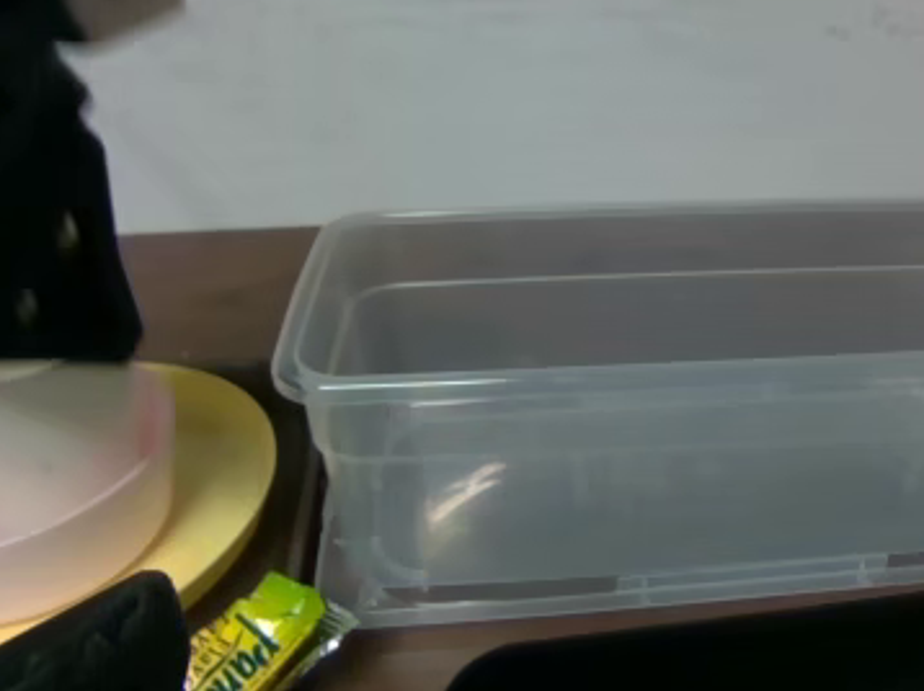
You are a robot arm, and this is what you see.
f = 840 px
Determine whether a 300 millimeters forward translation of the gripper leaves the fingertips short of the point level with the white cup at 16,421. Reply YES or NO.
NO

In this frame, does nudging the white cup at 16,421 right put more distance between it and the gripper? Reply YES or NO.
NO

